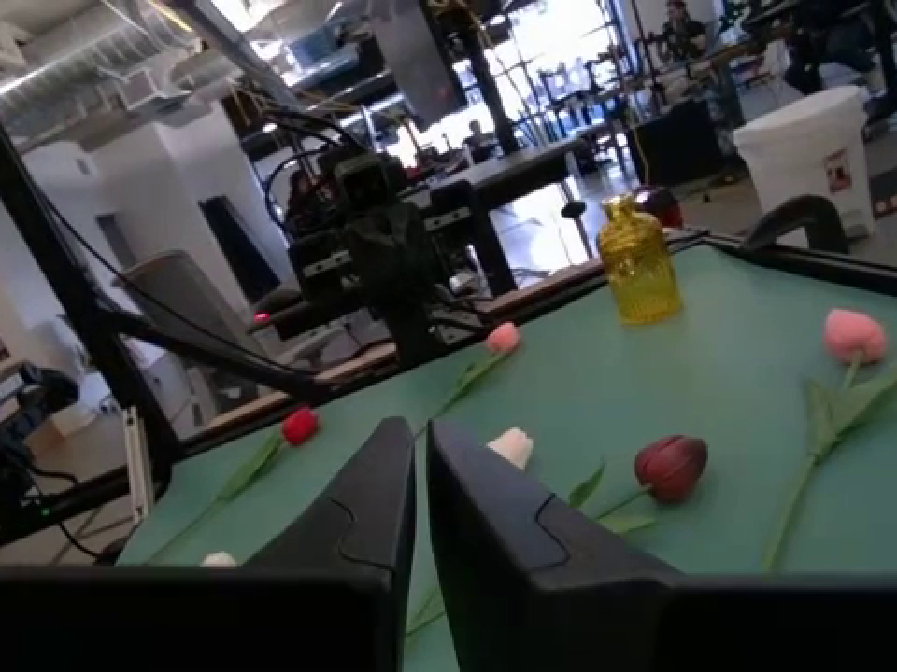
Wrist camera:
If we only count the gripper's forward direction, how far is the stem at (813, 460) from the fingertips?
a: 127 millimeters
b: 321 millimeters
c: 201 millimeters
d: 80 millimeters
c
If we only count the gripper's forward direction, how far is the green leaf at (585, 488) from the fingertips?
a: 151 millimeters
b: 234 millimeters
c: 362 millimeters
b
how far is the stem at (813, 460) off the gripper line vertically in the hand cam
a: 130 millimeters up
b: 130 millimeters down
b
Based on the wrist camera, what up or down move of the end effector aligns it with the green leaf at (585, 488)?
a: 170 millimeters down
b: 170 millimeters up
a
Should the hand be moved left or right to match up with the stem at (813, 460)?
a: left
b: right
b
